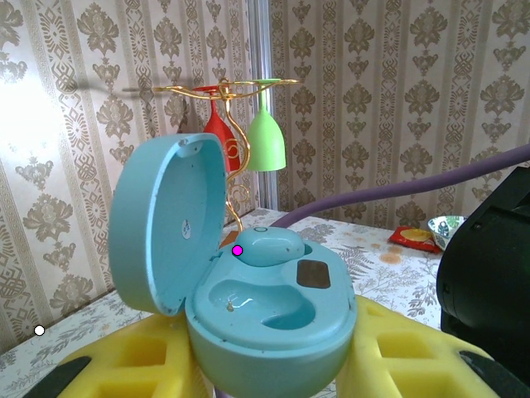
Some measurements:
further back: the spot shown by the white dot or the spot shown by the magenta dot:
the spot shown by the white dot
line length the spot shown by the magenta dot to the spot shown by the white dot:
56 cm
